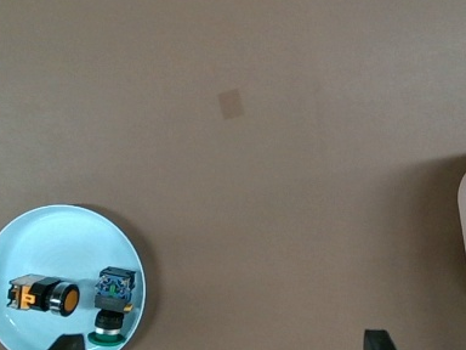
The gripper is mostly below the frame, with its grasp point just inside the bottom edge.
Operator: So is the white plate at (66, 242) left of the fingers, or right of them?
Robot: left
Operator: Forward distance along the gripper's pointing direction, fingertips to the white plate at (66, 242) (meters)?
Robot: 0.360 m
